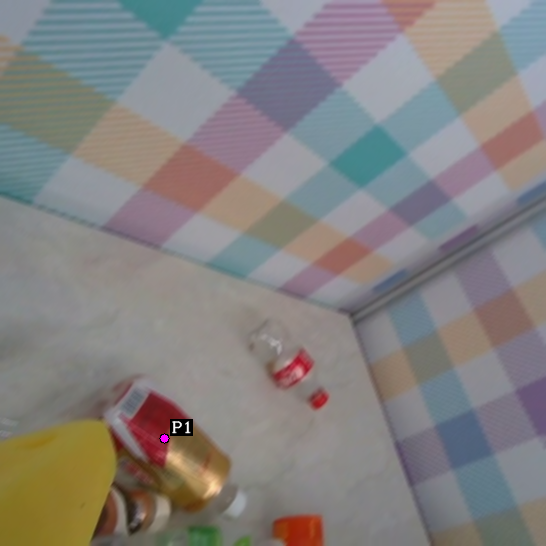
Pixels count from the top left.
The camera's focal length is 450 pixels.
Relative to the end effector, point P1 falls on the left.
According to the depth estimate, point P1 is 415 mm from the camera.
